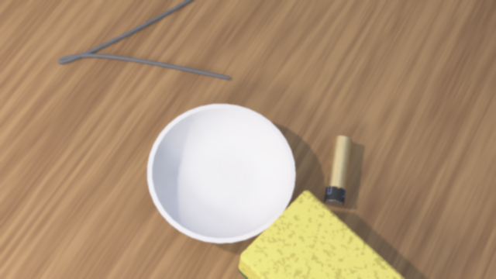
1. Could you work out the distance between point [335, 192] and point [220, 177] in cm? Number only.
8.2
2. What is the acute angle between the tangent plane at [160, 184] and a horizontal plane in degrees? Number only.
53
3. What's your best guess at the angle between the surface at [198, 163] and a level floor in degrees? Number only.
0
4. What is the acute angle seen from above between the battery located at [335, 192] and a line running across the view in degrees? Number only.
79
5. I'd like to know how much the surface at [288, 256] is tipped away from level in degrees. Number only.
0
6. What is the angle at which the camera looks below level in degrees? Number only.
67
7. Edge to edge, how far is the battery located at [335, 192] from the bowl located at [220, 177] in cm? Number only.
2.8
